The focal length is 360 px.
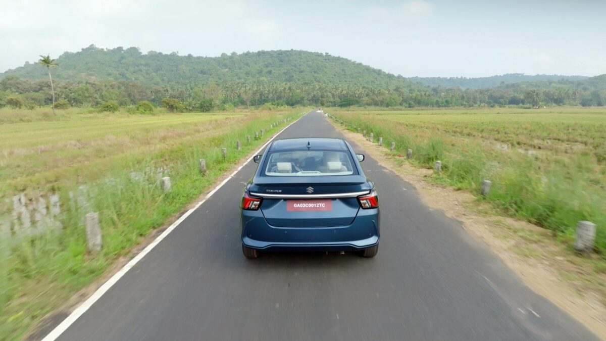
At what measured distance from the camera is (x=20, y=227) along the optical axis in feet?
21.2

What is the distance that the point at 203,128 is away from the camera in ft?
120

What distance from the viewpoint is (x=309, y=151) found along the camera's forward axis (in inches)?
202

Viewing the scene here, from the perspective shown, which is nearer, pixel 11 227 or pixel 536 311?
pixel 536 311

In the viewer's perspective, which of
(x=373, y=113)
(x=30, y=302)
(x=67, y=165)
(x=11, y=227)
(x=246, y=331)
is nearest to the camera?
(x=246, y=331)

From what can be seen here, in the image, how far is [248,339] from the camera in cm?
304

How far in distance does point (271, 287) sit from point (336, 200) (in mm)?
1215

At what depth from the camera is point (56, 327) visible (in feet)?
10.8

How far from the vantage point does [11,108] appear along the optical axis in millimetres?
56062

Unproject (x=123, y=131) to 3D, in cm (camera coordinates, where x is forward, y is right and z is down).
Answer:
(3144, -1560, -339)

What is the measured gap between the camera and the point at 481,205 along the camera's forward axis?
7711 mm

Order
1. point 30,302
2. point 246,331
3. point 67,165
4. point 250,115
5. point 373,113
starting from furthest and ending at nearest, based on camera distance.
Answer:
point 373,113, point 250,115, point 67,165, point 30,302, point 246,331

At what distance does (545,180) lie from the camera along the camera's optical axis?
731cm

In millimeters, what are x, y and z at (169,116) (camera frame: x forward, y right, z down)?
(65688, -24227, -9746)

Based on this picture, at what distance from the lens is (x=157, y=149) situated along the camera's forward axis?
20.2 meters

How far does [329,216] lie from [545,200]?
4932mm

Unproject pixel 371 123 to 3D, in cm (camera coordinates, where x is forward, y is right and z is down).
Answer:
(2970, 563, -391)

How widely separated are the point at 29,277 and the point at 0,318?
105cm

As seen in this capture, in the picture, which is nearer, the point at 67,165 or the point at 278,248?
the point at 278,248

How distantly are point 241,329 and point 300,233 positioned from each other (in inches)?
50.4

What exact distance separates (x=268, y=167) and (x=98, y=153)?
18787 mm

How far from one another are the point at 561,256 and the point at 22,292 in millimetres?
6710
